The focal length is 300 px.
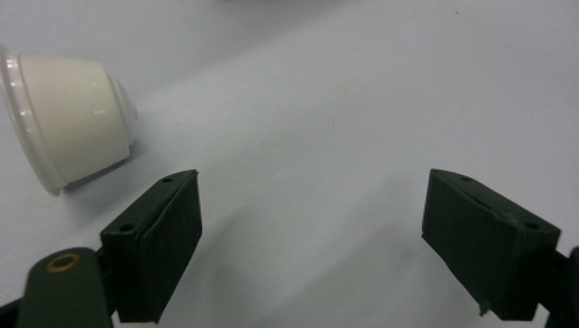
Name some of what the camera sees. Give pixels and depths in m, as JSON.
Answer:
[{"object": "cup", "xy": [70, 119], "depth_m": 0.098}]

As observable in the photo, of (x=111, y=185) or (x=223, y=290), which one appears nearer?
(x=223, y=290)

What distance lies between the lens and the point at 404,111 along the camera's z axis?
14.5cm

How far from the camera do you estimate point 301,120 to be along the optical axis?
0.141 metres

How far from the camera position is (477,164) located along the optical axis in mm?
130

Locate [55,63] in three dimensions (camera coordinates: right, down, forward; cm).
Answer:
(-8.0, -3.4, 10.0)

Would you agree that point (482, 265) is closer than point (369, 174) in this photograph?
Yes

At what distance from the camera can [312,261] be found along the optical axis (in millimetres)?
108

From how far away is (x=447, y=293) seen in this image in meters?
0.103

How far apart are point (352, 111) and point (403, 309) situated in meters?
0.088

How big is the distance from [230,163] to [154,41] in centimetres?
9.8

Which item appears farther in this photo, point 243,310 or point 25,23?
point 25,23

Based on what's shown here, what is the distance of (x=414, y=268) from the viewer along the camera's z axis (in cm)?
10.7

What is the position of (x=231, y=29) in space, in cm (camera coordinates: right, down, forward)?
(-3.5, -8.1, 17.8)

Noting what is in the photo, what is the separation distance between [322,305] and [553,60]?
18.7cm

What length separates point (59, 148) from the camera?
0.318 feet

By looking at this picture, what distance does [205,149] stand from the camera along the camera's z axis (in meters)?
0.132
